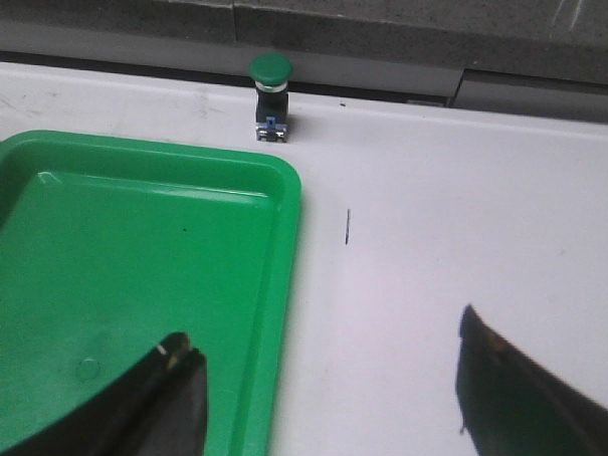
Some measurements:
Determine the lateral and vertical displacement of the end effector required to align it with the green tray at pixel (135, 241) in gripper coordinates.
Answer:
Shift 15.5 cm to the left and 8.1 cm down.
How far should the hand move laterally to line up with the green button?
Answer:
Around 4.6 cm to the left.
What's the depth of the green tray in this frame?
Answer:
Close to 40.7 cm.
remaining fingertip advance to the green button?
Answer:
Looks like 35.6 cm.
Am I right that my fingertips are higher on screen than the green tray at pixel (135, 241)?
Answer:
No.
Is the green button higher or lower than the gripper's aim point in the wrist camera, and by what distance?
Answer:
Jog 5.0 cm up.
